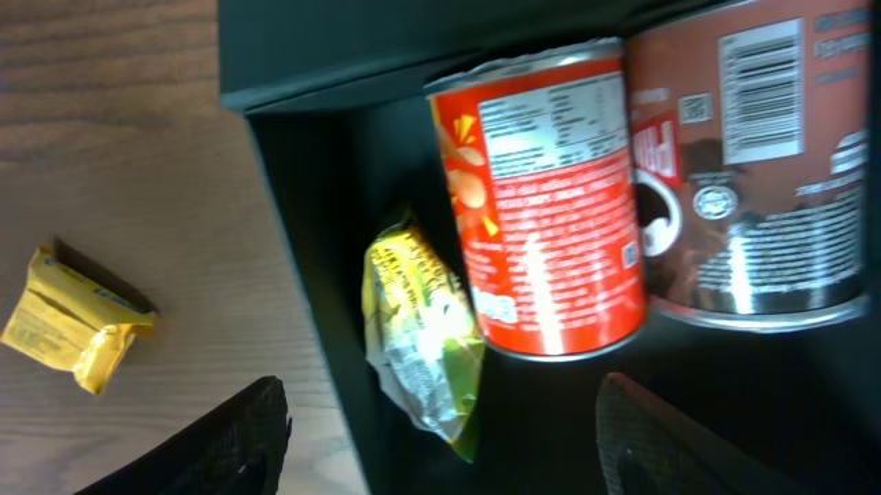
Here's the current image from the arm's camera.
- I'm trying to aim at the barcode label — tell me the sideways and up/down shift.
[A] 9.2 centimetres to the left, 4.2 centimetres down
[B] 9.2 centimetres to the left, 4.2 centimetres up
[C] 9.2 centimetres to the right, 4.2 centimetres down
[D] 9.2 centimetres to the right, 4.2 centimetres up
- D
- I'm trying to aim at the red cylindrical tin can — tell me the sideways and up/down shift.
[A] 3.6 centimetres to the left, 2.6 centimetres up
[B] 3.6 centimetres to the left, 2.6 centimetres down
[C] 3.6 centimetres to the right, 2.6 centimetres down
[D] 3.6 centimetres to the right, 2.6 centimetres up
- D
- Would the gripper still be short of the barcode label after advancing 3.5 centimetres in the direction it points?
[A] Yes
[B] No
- A
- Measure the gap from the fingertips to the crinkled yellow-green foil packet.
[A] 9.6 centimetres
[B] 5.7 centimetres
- A
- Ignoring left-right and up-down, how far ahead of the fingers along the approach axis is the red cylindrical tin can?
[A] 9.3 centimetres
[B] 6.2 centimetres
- B
